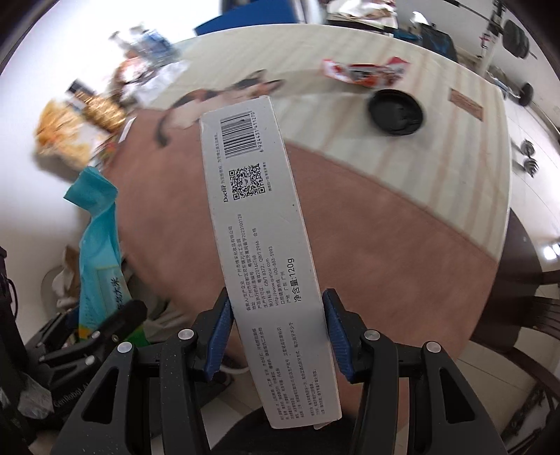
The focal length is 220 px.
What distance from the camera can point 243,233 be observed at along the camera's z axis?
10.7cm

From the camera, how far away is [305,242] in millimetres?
105

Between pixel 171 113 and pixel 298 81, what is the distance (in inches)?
10.79

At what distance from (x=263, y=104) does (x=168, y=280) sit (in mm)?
275

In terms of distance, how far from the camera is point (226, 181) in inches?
4.36

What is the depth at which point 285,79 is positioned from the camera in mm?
300

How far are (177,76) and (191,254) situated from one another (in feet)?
1.61

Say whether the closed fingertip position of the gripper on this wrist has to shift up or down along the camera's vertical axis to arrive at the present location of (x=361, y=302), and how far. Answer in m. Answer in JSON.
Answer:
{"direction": "down", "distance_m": 0.038}

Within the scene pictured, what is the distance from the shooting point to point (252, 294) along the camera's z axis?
10.4 cm

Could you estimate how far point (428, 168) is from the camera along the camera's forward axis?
21.5 centimetres

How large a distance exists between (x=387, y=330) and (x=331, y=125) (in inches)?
10.37

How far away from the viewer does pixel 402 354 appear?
6.4cm

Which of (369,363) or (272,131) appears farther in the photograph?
(272,131)

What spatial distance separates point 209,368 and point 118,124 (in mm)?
716

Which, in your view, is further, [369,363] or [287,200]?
[287,200]

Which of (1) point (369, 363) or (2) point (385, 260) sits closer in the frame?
(1) point (369, 363)

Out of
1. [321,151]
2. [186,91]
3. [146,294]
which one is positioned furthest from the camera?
[146,294]

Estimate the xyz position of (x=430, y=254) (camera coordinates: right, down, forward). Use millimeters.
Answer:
(171, 23, 200)

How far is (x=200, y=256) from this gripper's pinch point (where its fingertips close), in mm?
182

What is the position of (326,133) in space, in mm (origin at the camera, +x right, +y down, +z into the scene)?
(64, -132, 259)

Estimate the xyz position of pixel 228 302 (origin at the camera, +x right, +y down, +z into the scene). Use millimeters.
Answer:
(-25, 35, 103)

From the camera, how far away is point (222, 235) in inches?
4.24

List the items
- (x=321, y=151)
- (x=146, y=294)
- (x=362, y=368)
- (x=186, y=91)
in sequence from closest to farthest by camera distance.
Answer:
(x=362, y=368), (x=321, y=151), (x=186, y=91), (x=146, y=294)

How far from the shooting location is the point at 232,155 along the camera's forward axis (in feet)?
0.37

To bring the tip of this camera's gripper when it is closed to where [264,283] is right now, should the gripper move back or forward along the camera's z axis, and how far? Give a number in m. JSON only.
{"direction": "back", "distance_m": 0.025}

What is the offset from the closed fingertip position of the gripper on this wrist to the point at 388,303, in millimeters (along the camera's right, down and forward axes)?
(118, 39, 74)

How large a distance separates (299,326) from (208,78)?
0.49m
